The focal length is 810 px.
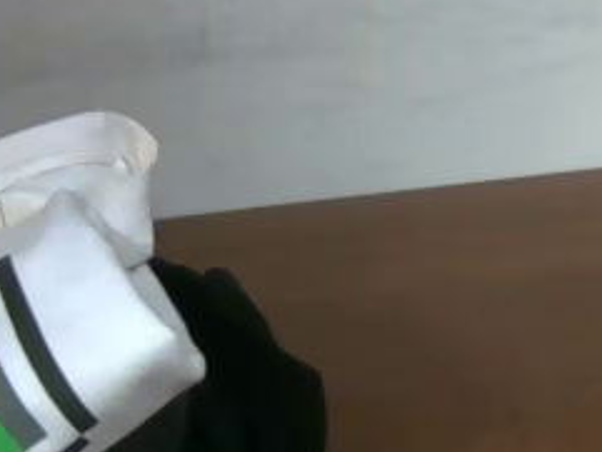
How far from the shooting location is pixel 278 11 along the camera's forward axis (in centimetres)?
59.7

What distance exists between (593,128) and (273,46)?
243mm

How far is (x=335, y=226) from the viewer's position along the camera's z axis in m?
0.598

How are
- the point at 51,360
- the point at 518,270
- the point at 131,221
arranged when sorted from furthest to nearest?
the point at 518,270, the point at 131,221, the point at 51,360

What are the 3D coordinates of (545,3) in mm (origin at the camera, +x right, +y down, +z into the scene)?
(173, -159, 563)

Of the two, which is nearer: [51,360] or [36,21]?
[51,360]

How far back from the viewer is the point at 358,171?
63.7cm

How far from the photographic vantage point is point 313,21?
1.956 feet

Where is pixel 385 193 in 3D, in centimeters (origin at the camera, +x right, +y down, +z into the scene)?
(6.7, -2.5, 63.3)

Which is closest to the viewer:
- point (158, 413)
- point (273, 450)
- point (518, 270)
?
point (158, 413)

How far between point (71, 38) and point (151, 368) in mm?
445

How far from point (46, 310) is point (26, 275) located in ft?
0.050

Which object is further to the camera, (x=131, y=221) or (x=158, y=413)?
(x=131, y=221)

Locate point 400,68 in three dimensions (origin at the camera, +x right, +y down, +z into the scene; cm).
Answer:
(7.4, -11.5, 60.0)

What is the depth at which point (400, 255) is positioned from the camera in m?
0.538

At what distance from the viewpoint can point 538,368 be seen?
15.63 inches

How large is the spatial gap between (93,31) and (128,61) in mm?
29

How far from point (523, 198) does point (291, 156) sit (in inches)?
7.08

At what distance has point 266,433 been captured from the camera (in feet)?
1.083

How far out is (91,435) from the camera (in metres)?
0.234

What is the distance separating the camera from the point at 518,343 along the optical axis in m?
0.421

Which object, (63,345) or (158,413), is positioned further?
(158,413)

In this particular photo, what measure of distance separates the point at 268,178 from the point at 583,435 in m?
0.362
